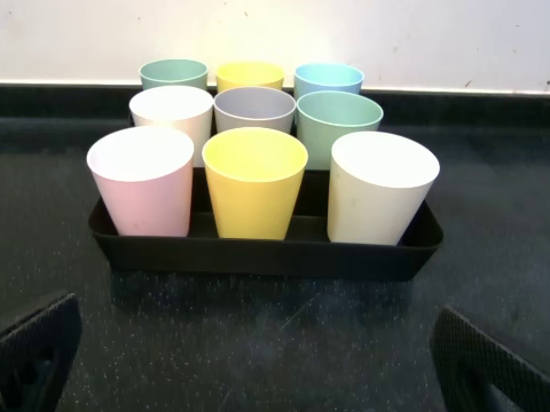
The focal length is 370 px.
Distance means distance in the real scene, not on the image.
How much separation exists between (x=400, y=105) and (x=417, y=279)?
270 millimetres

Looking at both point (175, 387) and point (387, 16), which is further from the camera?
point (387, 16)

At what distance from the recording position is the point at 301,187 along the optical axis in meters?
0.329

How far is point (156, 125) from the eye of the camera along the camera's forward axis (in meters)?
0.302

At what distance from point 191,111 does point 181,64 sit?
0.091 metres

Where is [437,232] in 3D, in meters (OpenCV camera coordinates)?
(0.116, 0.019, 0.281)

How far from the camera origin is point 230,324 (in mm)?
250

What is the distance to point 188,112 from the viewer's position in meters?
0.340

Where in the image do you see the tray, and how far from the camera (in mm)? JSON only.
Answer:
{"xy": [268, 254], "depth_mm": 268}

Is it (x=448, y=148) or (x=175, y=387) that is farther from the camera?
(x=448, y=148)

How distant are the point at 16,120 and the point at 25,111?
0.064 ft

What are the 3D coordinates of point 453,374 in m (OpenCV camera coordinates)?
(0.042, 0.040, 0.092)

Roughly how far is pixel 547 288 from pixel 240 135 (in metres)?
0.261

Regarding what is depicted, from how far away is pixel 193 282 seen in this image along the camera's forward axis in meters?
0.277

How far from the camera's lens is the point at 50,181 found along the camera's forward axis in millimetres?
365

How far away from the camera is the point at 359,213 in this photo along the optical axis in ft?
0.870

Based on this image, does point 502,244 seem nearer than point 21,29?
Yes

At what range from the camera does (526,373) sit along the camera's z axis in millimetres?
73
